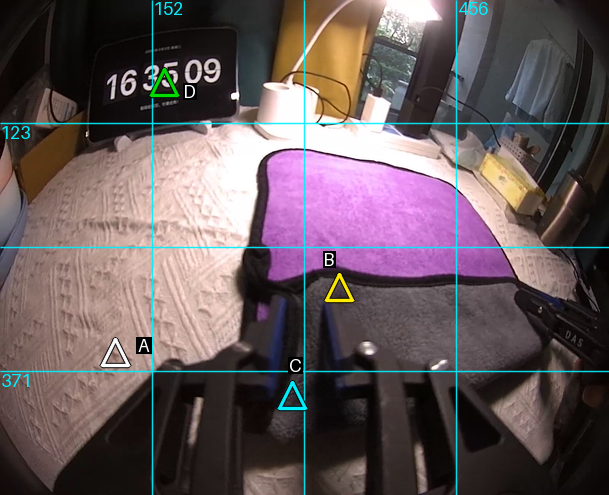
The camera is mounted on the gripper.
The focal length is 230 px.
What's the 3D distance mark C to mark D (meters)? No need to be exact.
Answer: approximately 0.40 m
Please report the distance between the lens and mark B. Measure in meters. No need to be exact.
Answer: approximately 0.14 m
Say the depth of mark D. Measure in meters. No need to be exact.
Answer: approximately 0.24 m
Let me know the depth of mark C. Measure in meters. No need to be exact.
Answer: approximately 0.09 m
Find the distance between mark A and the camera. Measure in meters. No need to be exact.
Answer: approximately 0.09 m
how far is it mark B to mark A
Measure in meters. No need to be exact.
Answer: approximately 0.15 m
